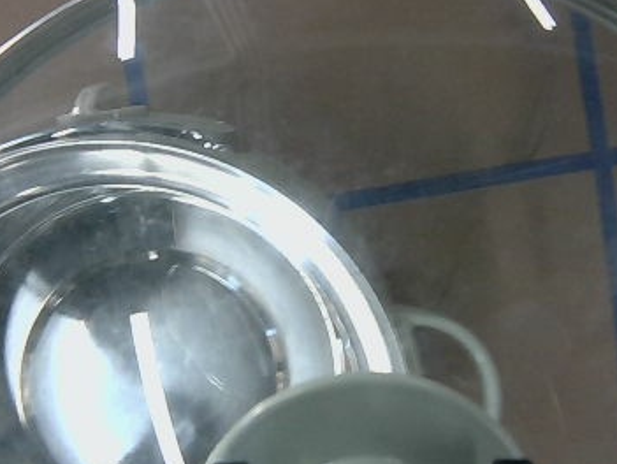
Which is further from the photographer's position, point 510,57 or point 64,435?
point 510,57

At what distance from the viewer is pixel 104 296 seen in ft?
0.924

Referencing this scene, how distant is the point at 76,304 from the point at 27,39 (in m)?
0.113

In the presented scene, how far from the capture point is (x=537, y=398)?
1.522 ft

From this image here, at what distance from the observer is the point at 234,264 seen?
0.960 ft

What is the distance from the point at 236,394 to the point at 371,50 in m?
0.202

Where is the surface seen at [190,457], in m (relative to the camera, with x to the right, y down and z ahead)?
(-0.042, 0.080, 0.292)

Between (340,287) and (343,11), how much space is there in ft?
0.566

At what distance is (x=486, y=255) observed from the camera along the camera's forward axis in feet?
1.482

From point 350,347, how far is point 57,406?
10.3 centimetres

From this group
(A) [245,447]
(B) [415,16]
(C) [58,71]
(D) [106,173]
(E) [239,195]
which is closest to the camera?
(A) [245,447]

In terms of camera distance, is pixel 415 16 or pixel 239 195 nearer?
pixel 239 195

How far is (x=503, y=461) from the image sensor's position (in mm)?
153

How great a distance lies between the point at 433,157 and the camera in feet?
1.469

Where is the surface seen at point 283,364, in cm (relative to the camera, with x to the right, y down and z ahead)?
(-0.9, 4.9, 30.1)

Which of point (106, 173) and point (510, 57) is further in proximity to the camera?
point (510, 57)

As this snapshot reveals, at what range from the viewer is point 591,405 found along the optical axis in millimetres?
459

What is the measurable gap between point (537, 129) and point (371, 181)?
0.314 ft

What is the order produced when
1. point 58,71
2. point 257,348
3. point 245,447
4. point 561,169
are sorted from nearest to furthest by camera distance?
point 245,447
point 58,71
point 257,348
point 561,169

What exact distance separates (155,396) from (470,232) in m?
0.222

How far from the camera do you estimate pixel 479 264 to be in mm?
453

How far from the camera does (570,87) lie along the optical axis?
17.55 inches

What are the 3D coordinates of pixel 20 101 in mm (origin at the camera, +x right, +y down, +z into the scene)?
(-73, -33, 204)
